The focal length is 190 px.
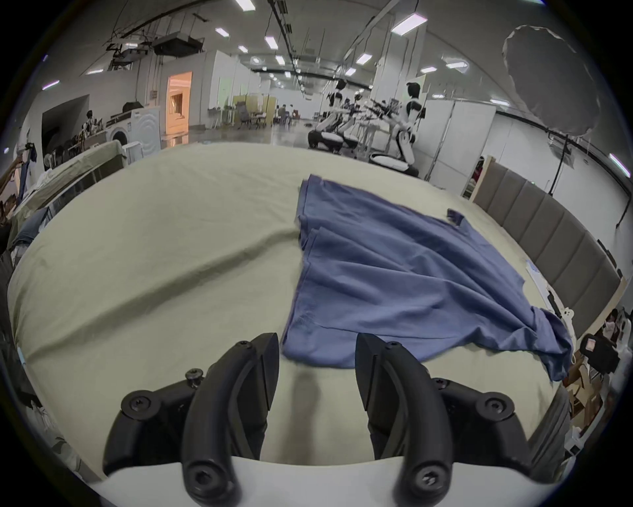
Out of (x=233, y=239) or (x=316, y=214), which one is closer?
(x=233, y=239)

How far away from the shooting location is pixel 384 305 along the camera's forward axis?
191 millimetres

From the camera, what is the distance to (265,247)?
0.760ft

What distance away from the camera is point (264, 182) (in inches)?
16.13

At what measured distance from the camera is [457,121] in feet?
6.52

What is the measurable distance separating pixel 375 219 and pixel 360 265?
6.08 inches

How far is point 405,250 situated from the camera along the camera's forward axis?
0.888ft

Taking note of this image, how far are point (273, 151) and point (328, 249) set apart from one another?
26.31 inches

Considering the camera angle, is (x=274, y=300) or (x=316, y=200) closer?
(x=274, y=300)

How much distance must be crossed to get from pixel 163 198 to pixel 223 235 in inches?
8.56

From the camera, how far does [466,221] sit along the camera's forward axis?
452mm

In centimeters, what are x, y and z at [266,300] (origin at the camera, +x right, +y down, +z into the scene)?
(-4.9, 4.6, 17.7)

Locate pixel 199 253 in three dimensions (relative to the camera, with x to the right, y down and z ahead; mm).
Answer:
(-144, -1, 202)

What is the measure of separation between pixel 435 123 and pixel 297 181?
3946 mm

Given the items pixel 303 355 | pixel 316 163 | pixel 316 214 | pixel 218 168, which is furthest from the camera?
pixel 316 163

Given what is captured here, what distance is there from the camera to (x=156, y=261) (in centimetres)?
17.7

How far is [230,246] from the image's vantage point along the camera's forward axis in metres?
0.22

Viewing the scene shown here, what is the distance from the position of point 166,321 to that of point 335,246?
20.9 cm

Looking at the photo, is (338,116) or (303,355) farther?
(338,116)

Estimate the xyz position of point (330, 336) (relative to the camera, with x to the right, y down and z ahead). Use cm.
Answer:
(1.2, 7.3, 15.6)

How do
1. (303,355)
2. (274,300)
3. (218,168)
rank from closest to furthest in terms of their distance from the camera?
(303,355)
(274,300)
(218,168)

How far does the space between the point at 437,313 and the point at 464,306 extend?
6.0cm

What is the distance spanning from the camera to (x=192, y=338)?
0.425 ft
